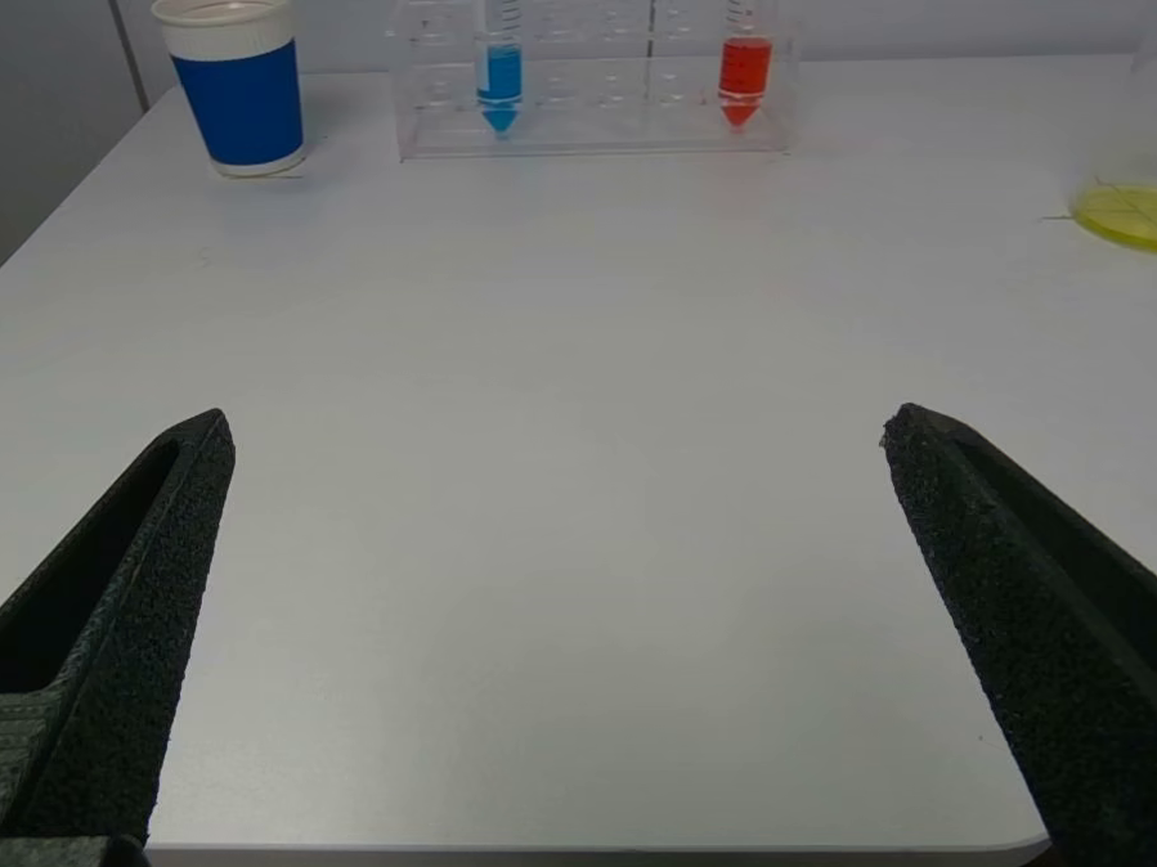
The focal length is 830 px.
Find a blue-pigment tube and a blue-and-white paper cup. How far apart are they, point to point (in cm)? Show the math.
Blue-pigment tube: at (492, 79), depth ≈ 48.6 cm
Blue-and-white paper cup: at (246, 107), depth ≈ 47.2 cm
Gap in the image plane ≈ 14.2 cm
Depth gap = 48.6 - 47.2 = 1.4 cm
Straight-line distance = √(gap in the image plane² + depth gap²) = √(14.2² + 1.4²) = 14.3 cm
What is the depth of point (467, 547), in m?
0.278
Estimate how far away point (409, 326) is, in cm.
37.6
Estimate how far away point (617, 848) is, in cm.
20.4
